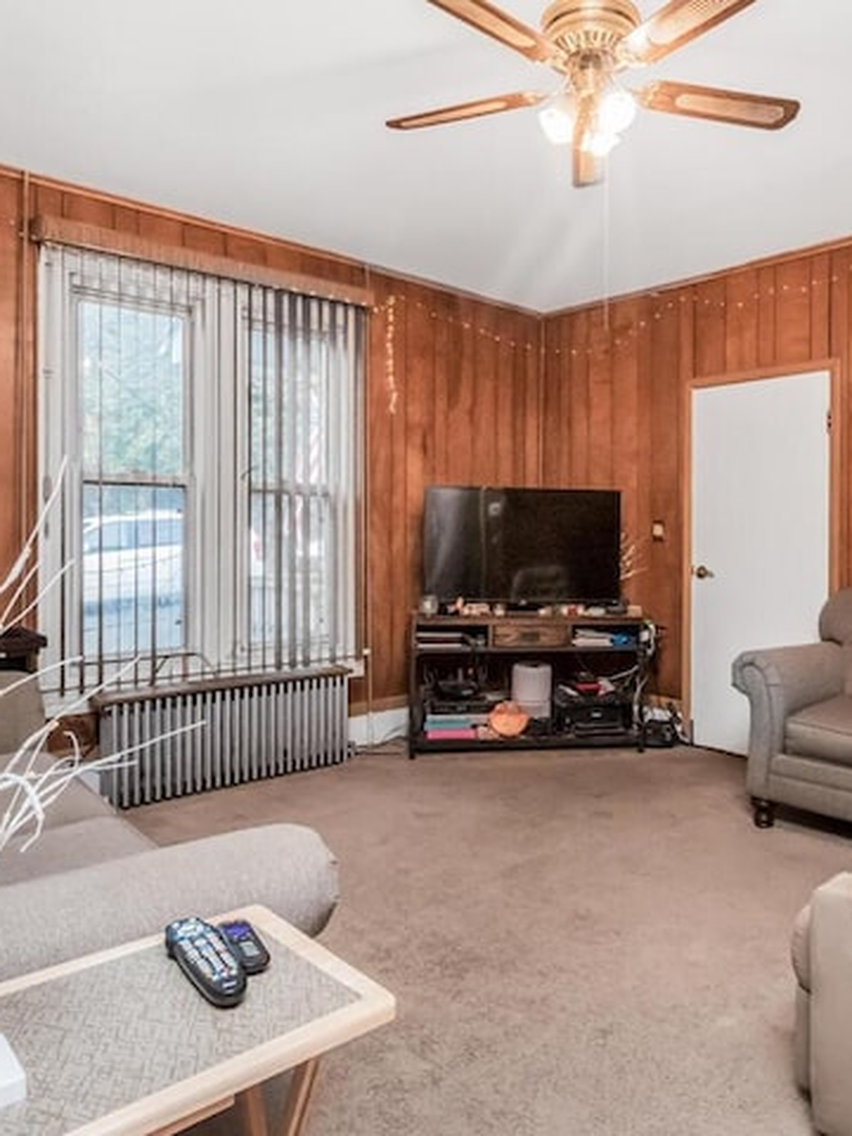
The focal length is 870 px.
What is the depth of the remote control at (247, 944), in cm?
129.2
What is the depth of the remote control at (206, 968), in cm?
124.0
